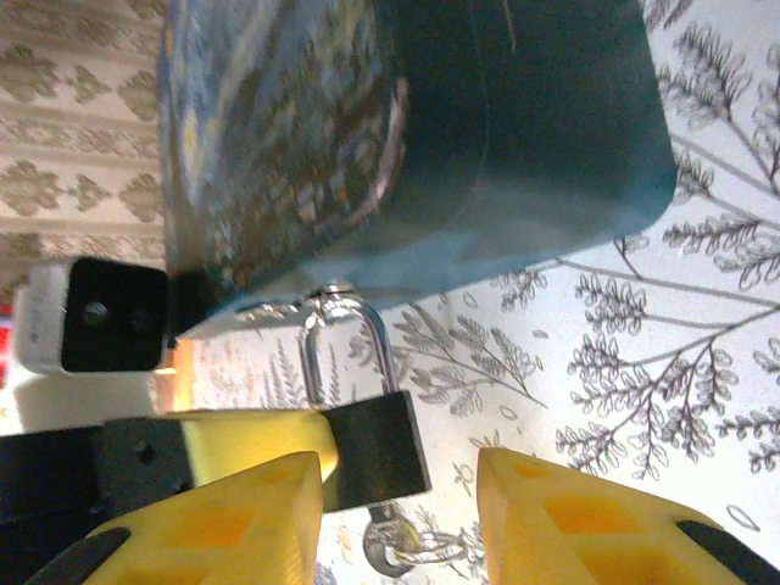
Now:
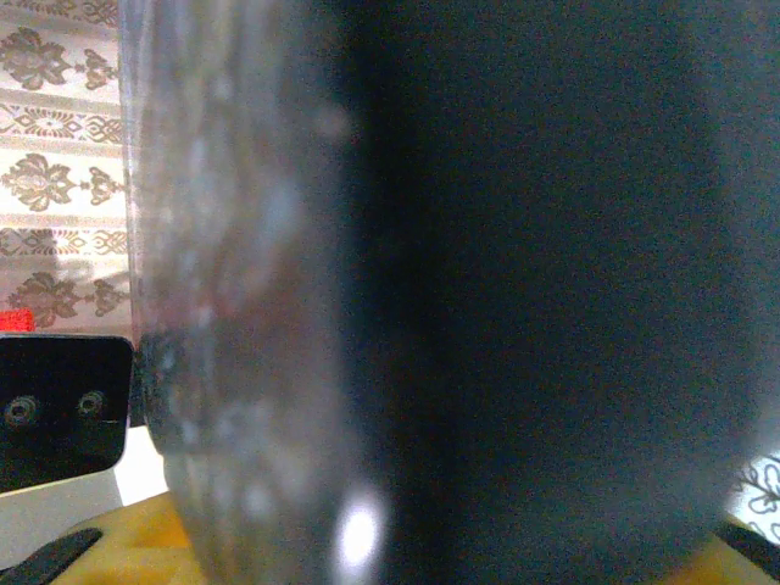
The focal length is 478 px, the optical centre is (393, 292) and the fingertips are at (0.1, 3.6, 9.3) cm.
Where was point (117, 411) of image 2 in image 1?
[158, 329]
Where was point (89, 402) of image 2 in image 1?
[137, 317]
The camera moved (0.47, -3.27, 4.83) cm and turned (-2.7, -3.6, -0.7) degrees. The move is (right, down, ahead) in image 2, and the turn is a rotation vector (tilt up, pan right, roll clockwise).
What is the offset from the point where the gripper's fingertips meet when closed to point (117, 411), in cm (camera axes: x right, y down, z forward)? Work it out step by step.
Match in image 1: (158, 329)
Lens distortion: small
With the camera's turn undone = (158, 329) rotated by (2.7, 3.6, 0.7) degrees = (194, 303)
Shift in y = 303 − 411 = -108 px
Pixels from centre = 303 − 292 = 11 px
Depth = (focal length × move down − pixels from centre × move ahead) ÷ shift = (478 × (-3.27) − 11 × 4.83) ÷ (-108) = (-1563.06 − 53.13) ÷ (-108) = -1616.19 ÷ (-108) = 15.0 cm
Right of the camera = (x − centre x) × depth ÷ focal length = (117 − 393) × 15.0 ÷ 478 = -8.7 cm
Down from the camera = (y − centre y) × depth ÷ focal length = (411 − 292) × 15.0 ÷ 478 = 3.7 cm
From the fingertips = (right, down, depth) − fingertips = (-8.7, 3.7, 15.0) − (0.1, 3.6, 9.3) = (-8.8, 0.1, 5.7) cm
Would the fingertips close on that exact spot? no
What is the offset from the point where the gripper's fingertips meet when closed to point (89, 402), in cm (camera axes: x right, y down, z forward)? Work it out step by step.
Match in image 1: (137, 317)
Lens distortion: small
With the camera's turn undone = (137, 317) rotated by (2.7, 3.6, 0.7) degrees = (175, 291)
Shift in y = 291 − 402 = -111 px
Pixels from centre = 291 − 292 = -1 px
Depth = (focal length × move down − pixels from centre × move ahead) ÷ shift = (478 × (-3.27) − (-1) × 4.83) ÷ (-111) = (-1563.06 − (-4.83)) ÷ (-111) = -1558.23 ÷ (-111) = 14.0 cm
Right of the camera = (x − centre x) × depth ÷ focal length = (89 − 393) × 14.0 ÷ 478 = -8.9 cm
Down from the camera = (y − centre y) × depth ÷ focal length = (402 − 292) × 14.0 ÷ 478 = 3.2 cm
From the fingertips = (right, down, depth) − fingertips = (-8.9, 3.2, 14.0) − (0.1, 3.6, 9.3) = (-9.0, -0.4, 4.7) cm
Would the fingertips close on that exact spot? no
